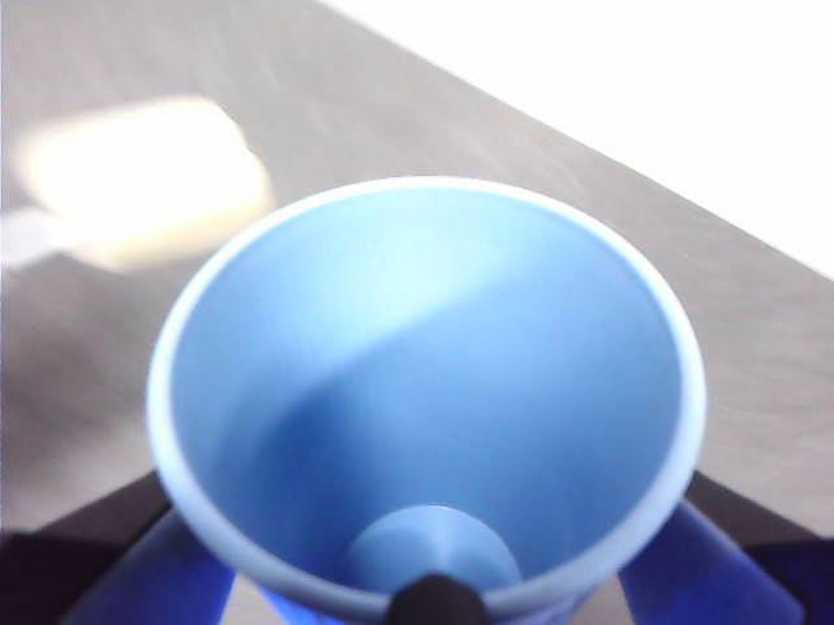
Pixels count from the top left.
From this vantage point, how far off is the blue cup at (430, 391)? 139 mm
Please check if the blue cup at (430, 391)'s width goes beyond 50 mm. yes
